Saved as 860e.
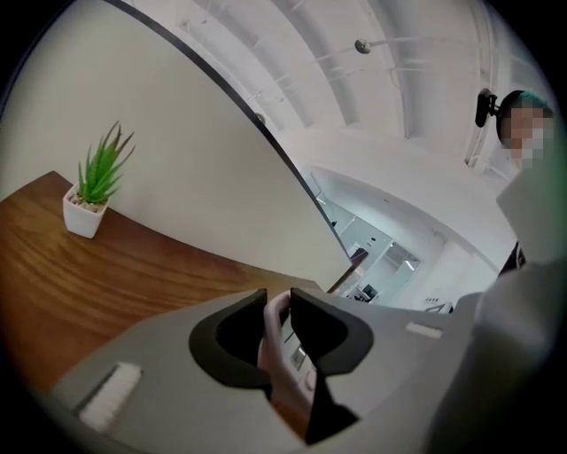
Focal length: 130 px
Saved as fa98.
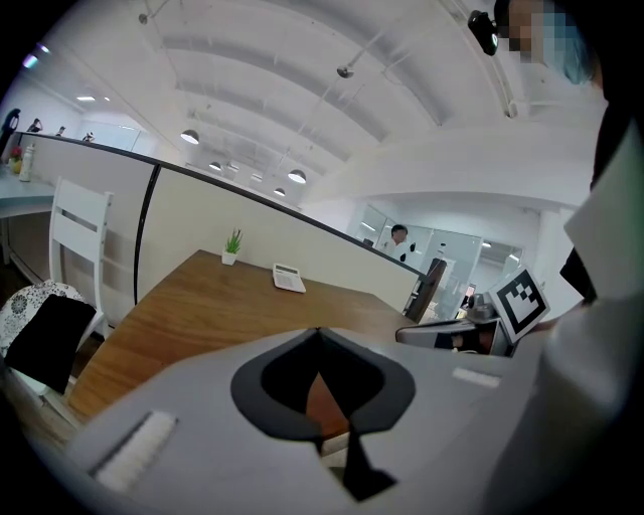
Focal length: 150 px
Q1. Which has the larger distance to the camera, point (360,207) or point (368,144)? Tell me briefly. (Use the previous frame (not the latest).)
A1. Of point (360,207) and point (368,144), the one with the larger depth is point (360,207).

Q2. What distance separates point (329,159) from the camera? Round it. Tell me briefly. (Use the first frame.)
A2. The estimated depth of point (329,159) from the camera is 9 feet.

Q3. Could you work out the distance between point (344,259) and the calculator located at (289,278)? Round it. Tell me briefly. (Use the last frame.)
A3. The straight-line distance between point (344,259) and the calculator located at (289,278) is 1 foot.

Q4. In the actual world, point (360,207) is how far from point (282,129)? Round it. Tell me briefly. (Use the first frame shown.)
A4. A straight line from point (360,207) to point (282,129) would be 13 feet long.

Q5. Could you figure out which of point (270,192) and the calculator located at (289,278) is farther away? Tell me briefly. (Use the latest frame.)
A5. For point (270,192) versus the calculator located at (289,278), the deeper object is point (270,192).

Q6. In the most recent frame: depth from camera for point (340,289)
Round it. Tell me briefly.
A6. Point (340,289) lies at roughly 3 feet from the camera.

